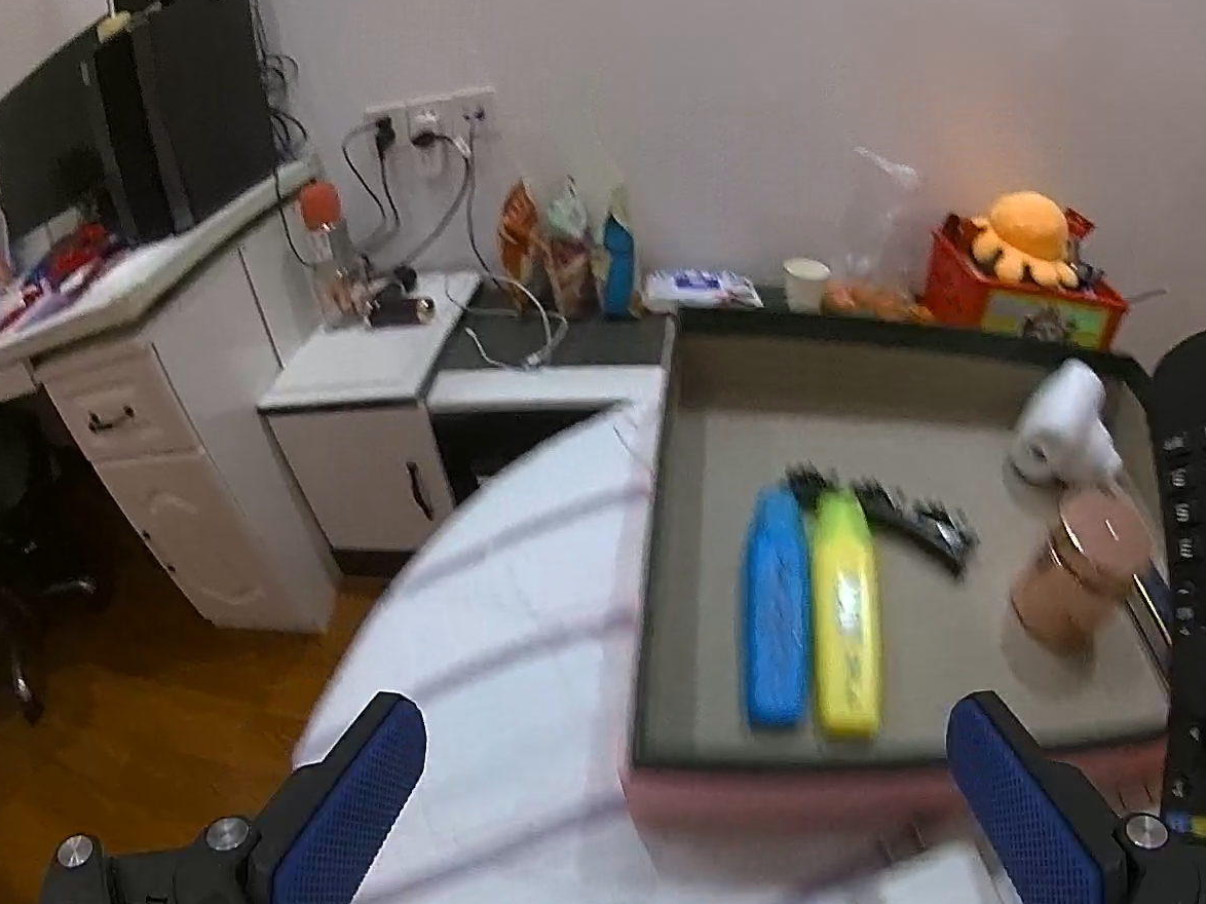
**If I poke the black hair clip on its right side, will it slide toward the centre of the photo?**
yes

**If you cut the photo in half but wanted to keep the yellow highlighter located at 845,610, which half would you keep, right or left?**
right

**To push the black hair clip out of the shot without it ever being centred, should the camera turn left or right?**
left

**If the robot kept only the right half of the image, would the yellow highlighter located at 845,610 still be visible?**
yes

